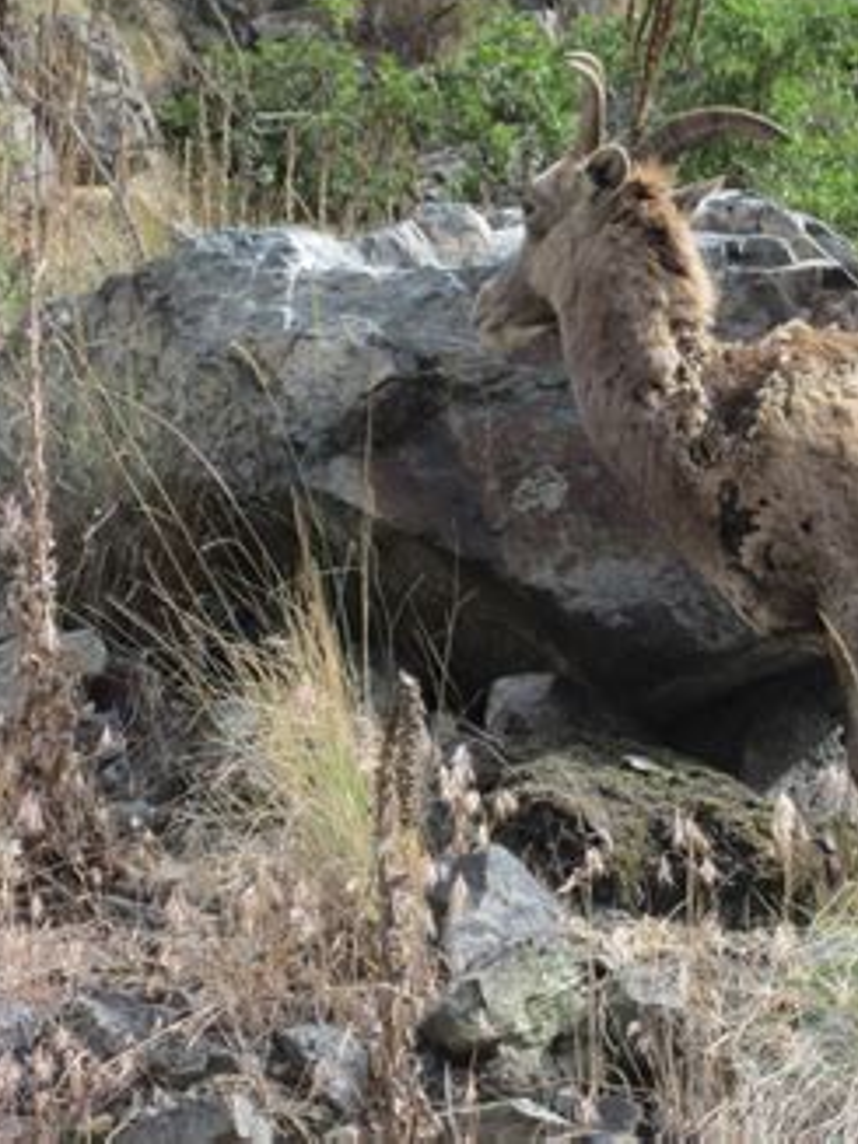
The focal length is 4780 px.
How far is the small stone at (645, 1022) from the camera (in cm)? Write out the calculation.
Opposite edges: (642, 963), (642, 1072)
Actual span ≈ 22.1 cm
Span in the image = 1072 − 963 = 109 px
Depth = focal length × actual span / span in the image = 4780 × 22.1 / 109 = 969.2 cm
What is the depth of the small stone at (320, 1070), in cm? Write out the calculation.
Opposite edges: (275, 1068), (368, 1068)
Actual span ≈ 18.6 cm
Span in the image = 368 − 275 = 93 px
Depth = focal length × actual span / span in the image = 4780 × 18.6 / 93 = 956.0 cm
